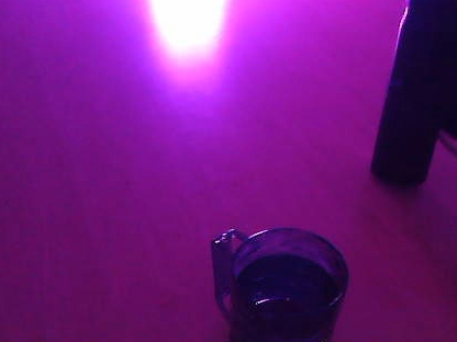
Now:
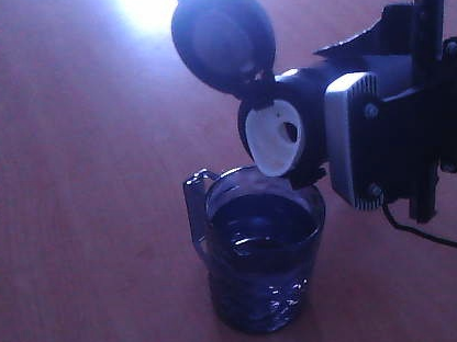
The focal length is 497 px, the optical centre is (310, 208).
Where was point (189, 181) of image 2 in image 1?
[217, 240]
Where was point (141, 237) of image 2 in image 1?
[166, 289]
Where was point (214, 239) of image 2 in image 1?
[238, 299]
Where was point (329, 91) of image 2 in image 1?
moved
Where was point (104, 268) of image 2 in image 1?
[129, 318]
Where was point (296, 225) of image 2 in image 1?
[318, 287]
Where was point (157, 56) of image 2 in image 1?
[193, 113]
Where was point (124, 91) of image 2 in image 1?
[160, 145]
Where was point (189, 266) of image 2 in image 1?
[211, 321]
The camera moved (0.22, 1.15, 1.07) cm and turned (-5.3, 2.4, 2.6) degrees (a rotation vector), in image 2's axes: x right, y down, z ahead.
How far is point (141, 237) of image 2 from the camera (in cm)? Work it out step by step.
Same point in image 1: (166, 289)
Lens distortion: small
Corrected for the turn = (166, 289) rotated by (5.3, -2.4, -2.6) degrees = (148, 250)
Disparity in y = 250 - 237 = 13 px
Pixels from centre = 250 - 208 = 42 px
Depth = (focal length * move down - pixels from centre * move ahead) / disparity = (497 * 1.15 - 42 * 1.07) / 13 = (571.55 - 44.94) / 13 = 526.61 / 13 = 40.5 cm
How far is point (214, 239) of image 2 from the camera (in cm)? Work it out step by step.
Same point in image 1: (238, 299)
Lens distortion: small
Corrected for the turn = (238, 299) rotated by (5.3, -2.4, -2.6) degrees = (221, 256)
Disparity in y = 256 - 239 = 17 px
Pixels from centre = 256 - 208 = 48 px
Depth = (focal length * move down - pixels from centre * move ahead) / disparity = (497 * 1.15 - 48 * 1.07) / 17 = (571.55 - 51.36) / 17 = 520.19 / 17 = 30.6 cm
